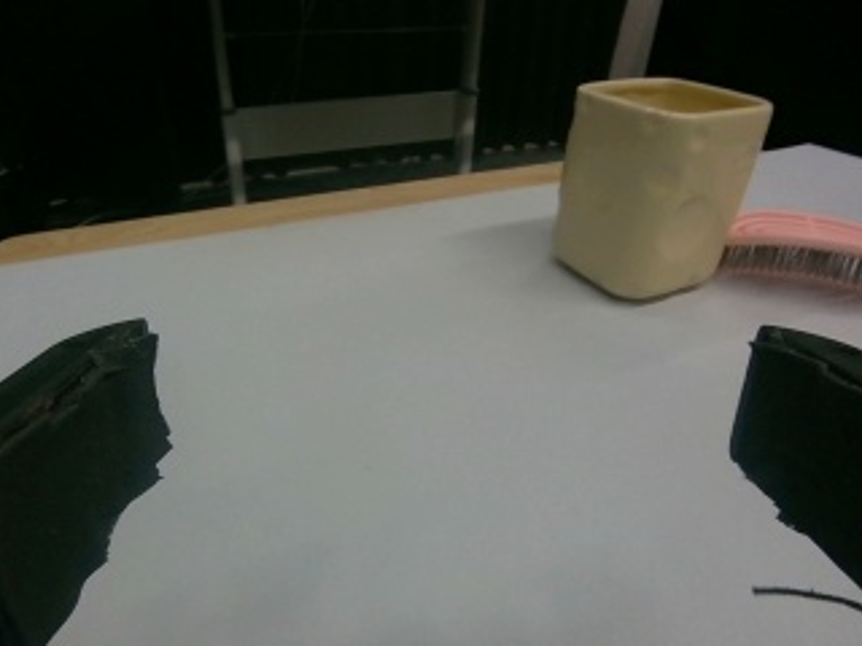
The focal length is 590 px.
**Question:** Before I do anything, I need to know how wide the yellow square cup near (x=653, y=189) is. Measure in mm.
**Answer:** about 101 mm

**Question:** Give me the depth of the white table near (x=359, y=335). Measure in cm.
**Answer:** about 32 cm

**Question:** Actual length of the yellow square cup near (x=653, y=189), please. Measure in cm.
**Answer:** about 14 cm

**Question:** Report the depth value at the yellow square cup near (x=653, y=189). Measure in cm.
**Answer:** about 31 cm

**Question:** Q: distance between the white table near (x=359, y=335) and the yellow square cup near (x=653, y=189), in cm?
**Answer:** about 17 cm

